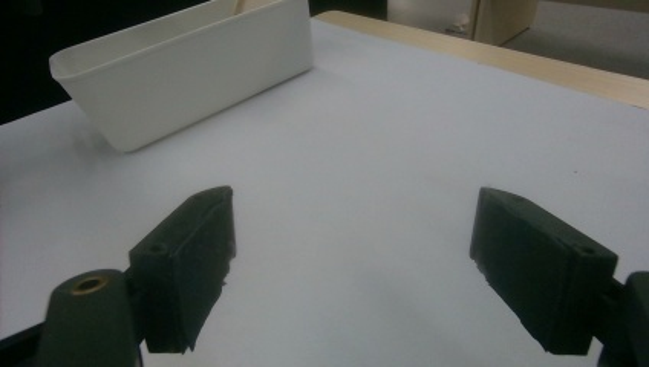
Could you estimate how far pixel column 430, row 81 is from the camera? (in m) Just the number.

0.380

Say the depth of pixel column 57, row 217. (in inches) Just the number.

11.8

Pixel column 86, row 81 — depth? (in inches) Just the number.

11.7

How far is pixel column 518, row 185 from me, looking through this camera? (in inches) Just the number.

10.0

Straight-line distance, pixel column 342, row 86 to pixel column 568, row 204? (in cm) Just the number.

26.0

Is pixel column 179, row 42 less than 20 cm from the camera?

no

